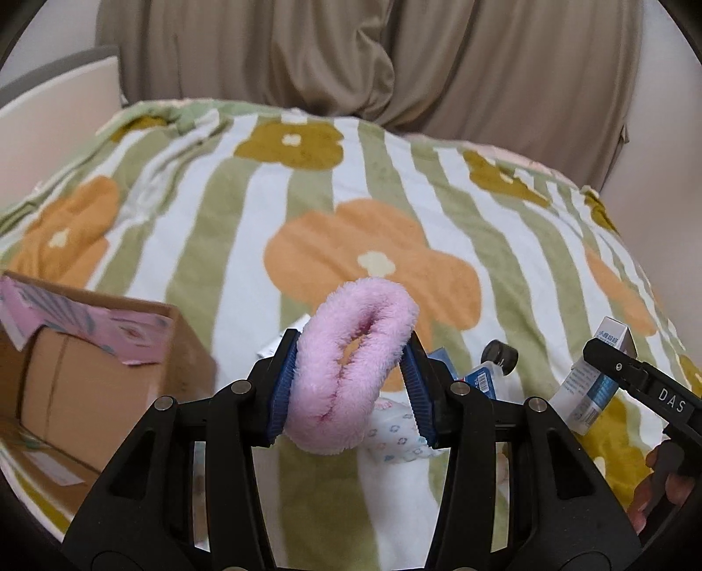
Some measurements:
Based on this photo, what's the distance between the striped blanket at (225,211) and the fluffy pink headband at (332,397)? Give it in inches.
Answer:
14 in
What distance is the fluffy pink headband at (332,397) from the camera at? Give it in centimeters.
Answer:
9 cm
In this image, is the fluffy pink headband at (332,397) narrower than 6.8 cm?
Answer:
Yes
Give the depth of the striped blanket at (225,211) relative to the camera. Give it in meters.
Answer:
0.37 m
